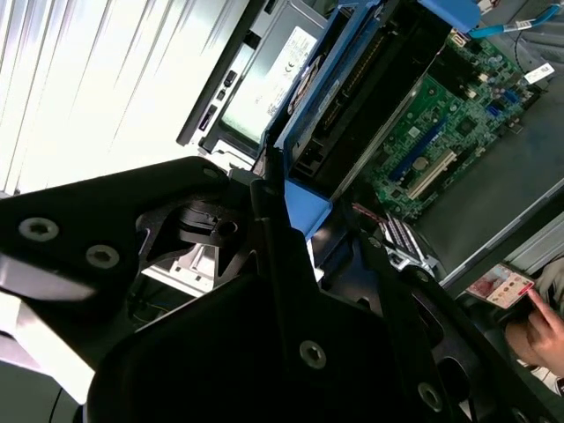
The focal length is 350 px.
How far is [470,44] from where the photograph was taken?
0.407 m

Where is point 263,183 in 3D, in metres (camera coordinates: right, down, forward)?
(-0.006, -0.009, 0.117)

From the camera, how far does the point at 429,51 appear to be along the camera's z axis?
0.122 metres

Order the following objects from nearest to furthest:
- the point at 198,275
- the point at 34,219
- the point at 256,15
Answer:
the point at 34,219
the point at 256,15
the point at 198,275

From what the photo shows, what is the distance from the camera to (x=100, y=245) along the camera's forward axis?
69mm

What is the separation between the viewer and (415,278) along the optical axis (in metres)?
0.117

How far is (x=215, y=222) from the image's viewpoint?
0.107 metres

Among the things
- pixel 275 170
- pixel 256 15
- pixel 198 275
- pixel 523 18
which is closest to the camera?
pixel 275 170

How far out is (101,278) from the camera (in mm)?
64

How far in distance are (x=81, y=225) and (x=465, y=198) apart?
483 millimetres

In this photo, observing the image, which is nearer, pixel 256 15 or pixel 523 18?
pixel 256 15

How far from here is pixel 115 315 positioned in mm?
69

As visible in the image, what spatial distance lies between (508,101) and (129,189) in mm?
505

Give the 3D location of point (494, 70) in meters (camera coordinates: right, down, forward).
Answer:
(0.264, -0.171, 0.425)

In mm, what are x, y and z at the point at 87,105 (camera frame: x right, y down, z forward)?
(-262, -142, 470)

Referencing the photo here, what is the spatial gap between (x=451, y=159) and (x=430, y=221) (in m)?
0.092

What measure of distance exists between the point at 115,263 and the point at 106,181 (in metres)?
0.027

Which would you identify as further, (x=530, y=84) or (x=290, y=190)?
(x=530, y=84)

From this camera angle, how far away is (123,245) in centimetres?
7.2

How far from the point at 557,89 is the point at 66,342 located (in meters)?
0.548

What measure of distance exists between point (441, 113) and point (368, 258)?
1.357 feet

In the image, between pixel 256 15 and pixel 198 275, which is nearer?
pixel 256 15

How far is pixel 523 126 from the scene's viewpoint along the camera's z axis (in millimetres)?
442
